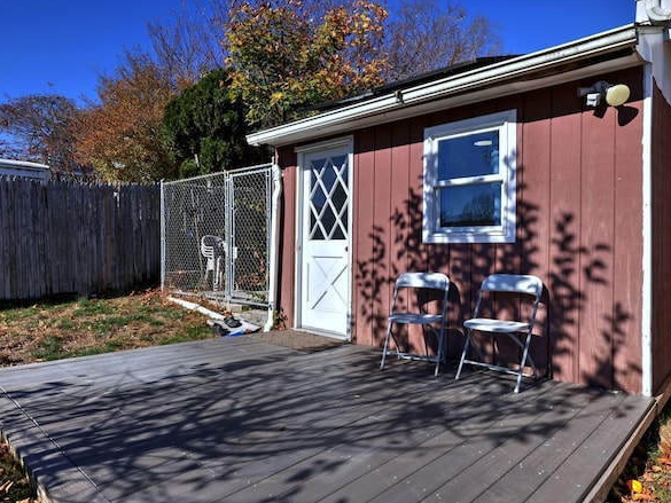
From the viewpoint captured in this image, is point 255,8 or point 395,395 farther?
point 255,8

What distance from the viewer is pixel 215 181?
26.5ft

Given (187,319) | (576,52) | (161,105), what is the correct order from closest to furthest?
(576,52), (187,319), (161,105)

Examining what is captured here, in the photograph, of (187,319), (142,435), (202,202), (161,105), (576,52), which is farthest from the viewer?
(161,105)

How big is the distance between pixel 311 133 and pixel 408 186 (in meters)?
1.37

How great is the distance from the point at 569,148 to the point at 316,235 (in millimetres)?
2958

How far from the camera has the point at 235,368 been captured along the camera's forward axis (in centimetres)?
413

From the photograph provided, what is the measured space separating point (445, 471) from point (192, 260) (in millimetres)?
6686

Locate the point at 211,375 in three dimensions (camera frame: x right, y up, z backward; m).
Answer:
(-1.02, -1.02, -3.91)

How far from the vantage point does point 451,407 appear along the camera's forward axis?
10.2 feet

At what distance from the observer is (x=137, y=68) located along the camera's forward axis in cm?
1364

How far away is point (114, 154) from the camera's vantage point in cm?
1278

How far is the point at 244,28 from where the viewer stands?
8937 mm

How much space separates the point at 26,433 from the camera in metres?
2.71

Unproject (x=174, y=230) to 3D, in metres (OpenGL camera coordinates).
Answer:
(-2.86, 0.37, -8.45)

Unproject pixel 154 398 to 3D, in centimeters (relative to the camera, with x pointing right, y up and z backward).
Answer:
(-128, -104, -335)

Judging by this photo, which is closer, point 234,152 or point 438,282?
point 438,282

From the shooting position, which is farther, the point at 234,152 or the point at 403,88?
the point at 234,152

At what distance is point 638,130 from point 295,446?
119 inches

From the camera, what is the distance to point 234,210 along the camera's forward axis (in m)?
6.99

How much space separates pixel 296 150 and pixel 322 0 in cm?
751

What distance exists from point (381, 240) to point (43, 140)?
18519 millimetres

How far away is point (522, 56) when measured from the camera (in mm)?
3452
